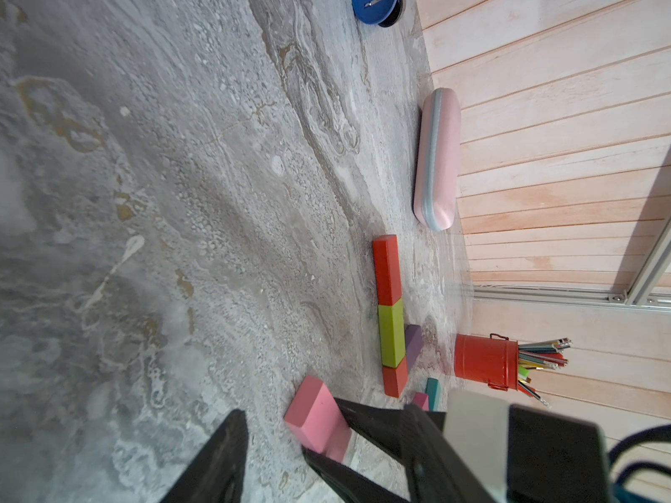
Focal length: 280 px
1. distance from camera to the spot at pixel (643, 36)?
14.9 in.
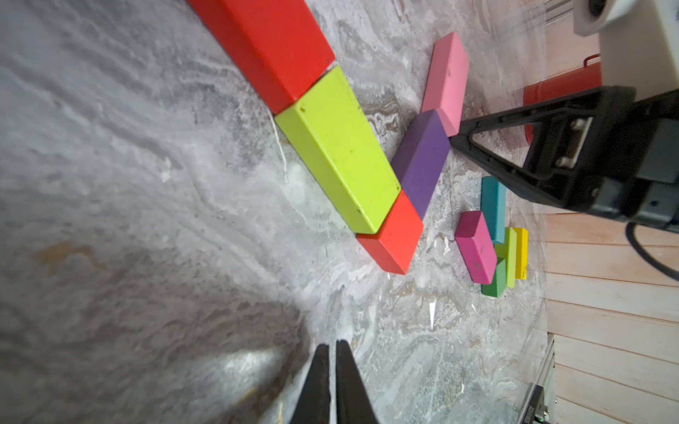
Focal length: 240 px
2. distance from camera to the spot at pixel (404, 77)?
5.8 in.
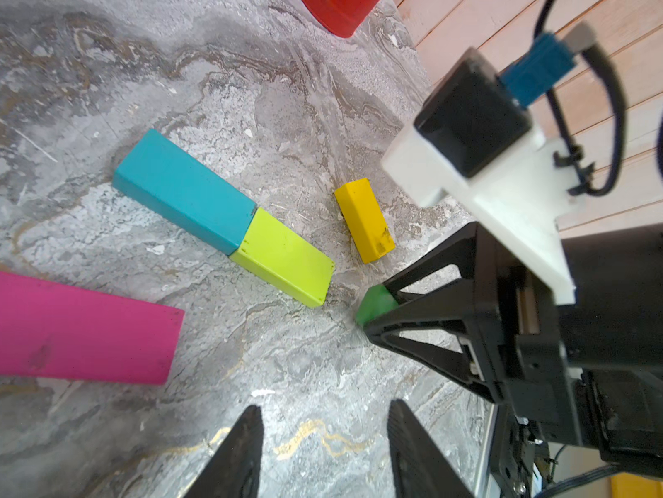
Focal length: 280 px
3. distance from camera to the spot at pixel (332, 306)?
7.5 in.
